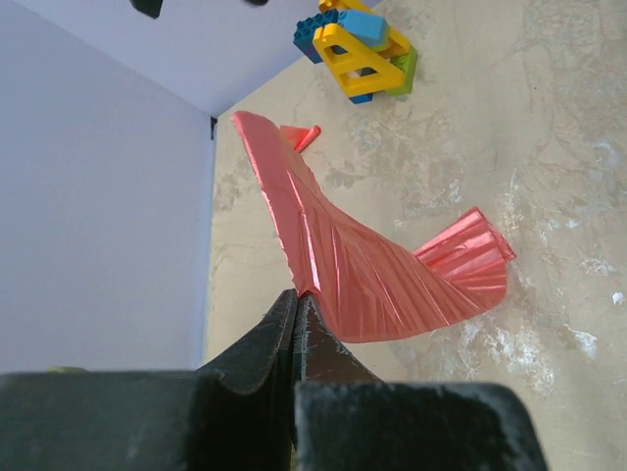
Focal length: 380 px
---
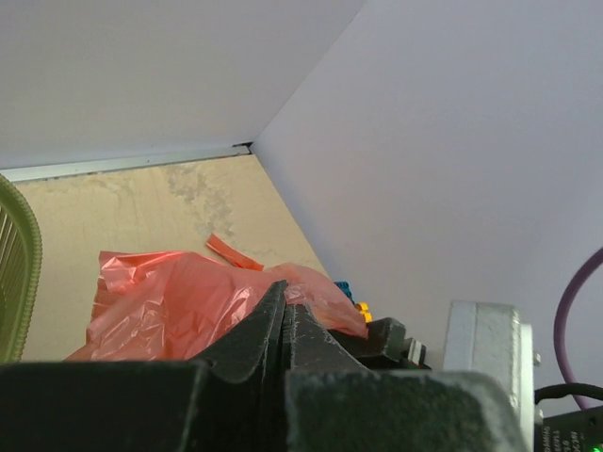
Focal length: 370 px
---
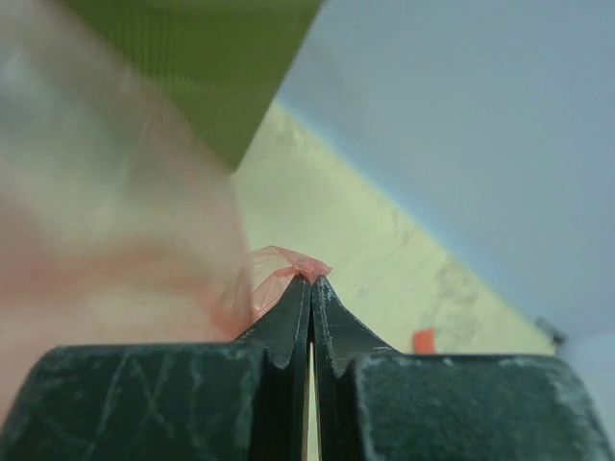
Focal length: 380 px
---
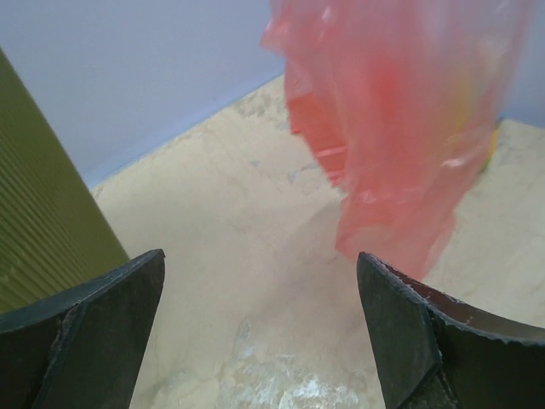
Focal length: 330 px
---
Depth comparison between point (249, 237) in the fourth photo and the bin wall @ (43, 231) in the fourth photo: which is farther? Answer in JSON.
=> {"result": "point (249, 237) in the fourth photo"}
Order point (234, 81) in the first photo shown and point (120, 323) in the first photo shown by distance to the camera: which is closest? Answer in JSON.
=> {"result": "point (120, 323) in the first photo shown"}
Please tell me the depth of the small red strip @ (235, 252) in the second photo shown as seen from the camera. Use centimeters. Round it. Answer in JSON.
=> {"result_cm": 65}
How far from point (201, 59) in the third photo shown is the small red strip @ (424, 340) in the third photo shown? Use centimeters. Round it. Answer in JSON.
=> {"result_cm": 44}
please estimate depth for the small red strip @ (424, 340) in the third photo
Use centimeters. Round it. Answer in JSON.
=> {"result_cm": 53}
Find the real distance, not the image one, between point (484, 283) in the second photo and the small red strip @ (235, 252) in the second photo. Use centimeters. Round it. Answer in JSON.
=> {"result_cm": 45}
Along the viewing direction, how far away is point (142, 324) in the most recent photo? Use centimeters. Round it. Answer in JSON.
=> {"result_cm": 12}
